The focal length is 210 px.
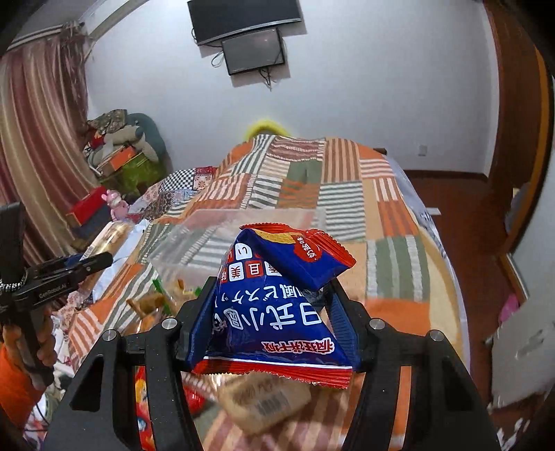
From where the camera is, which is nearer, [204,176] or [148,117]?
[204,176]

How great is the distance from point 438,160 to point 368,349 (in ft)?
6.617

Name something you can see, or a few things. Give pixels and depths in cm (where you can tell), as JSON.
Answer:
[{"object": "red packet", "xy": [144, 409]}, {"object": "pale biscuit pack", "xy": [267, 402], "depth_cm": 14.0}]

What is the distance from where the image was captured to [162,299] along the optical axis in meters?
0.283

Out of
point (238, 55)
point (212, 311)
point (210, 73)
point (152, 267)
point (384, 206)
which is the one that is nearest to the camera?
point (212, 311)

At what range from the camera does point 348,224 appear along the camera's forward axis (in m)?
0.433

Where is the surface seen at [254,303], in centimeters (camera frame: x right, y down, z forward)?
(-0.7, 3.0, 8.5)

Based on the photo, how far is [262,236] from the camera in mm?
98

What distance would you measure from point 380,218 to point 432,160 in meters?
1.611

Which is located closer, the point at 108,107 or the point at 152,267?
the point at 152,267

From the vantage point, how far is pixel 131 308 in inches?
12.27

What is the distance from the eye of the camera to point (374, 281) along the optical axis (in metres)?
0.265

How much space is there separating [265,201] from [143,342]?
0.552 metres

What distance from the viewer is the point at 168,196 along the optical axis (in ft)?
3.464

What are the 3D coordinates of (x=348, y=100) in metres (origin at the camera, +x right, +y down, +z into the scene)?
(0.537, -0.911, 1.240)

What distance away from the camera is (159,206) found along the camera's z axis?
104.7 centimetres

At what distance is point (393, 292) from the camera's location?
0.246 meters

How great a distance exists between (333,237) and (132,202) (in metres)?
1.534
